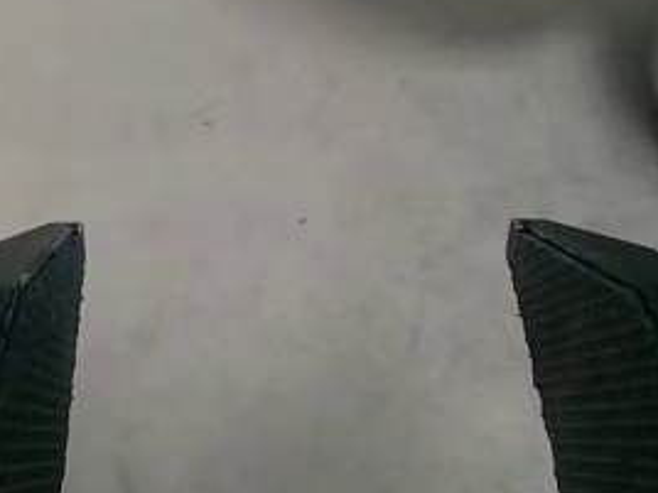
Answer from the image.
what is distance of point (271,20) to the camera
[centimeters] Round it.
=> 21 cm
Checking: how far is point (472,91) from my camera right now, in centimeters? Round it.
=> 20 cm
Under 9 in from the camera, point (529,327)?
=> Yep
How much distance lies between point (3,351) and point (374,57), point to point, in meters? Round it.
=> 0.15 m
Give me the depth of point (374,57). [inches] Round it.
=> 8 in
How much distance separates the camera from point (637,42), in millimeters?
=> 212 mm
